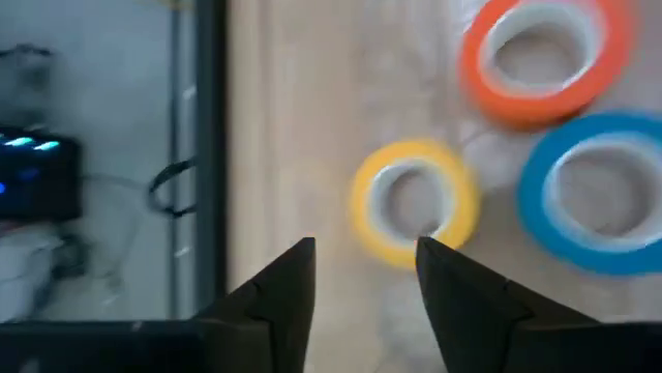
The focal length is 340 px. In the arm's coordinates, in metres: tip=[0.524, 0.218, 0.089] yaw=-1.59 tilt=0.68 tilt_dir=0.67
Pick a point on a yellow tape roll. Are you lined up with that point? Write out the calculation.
Yellow tape roll: pixel (415, 200)
Spot straight below the gripper: (403, 246)
Offset right in the picture ≈ 0.000 m
Offset up in the picture ≈ 0.024 m
Picture right, in the arm's axes = (cos(yaw), sin(yaw)) = (cos(-1.59), sin(-1.59)) = (-0.019, -1.000)
Picture up, in the arm's axes = (-sin(yaw), cos(yaw)) = (1.000, -0.019)
Move = offset right × picture right + offset up × picture up = 0.000 × (-0.019, -1.000) + 0.024 × (1.000, -0.019) = (0.024, 0.000) m
New position = tip + move = (0.524, 0.218) + (0.024, 0.000) = (0.548, 0.218) m
Length of the move = √(0.024² + 0.000²) = 0.024 m
Lined up (within 0.02 m)? 0.024 ≥ 0.02, so no
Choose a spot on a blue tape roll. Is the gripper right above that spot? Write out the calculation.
Blue tape roll: pixel (599, 192)
Spot straight below the gripper: (403, 246)
Offset right in the picture ≈ 0.079 m
Offset up in the picture ≈ 0.023 m
Picture right, in the arm's axes = (cos(yaw), sin(yaw)) = (cos(-1.59), sin(-1.59)) = (-0.019, -1.000)
Picture up, in the arm's axes = (-sin(yaw), cos(yaw)) = (1.000, -0.019)
Move = offset right × picture right + offset up × picture up = 0.079 × (-0.019, -1.000) + 0.023 × (1.000, -0.019) = (0.021, -0.079) m
New position = tip + move = (0.524, 0.218) + (0.021, -0.079) = (0.545, 0.139) m
Length of the move = √(0.021² + (-0.079)²) = 0.082 m
Lined up (within 0.02 m)? 0.082 ≥ 0.02, so no
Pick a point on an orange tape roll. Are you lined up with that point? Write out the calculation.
Orange tape roll: pixel (543, 51)
Spot straight below the gripper: (403, 246)
Offset right in the picture ≈ 0.063 m
Offset up in the picture ≈ 0.089 m
Picture right, in the arm's axes = (cos(yaw), sin(yaw)) = (cos(-1.59), sin(-1.59)) = (-0.019, -1.000)
Picture up, in the arm's axes = (-sin(yaw), cos(yaw)) = (1.000, -0.019)
Move = offset right × picture right + offset up × picture up = 0.063 × (-0.019, -1.000) + 0.089 × (1.000, -0.019) = (0.088, -0.065) m
New position = tip + move = (0.524, 0.218) + (0.088, -0.065) = (0.612, 0.153) m
Length of the move = √(0.088² + (-0.065)²) = 0.109 m
Lined up (within 0.02 m)? 0.109 ≥ 0.02, so no
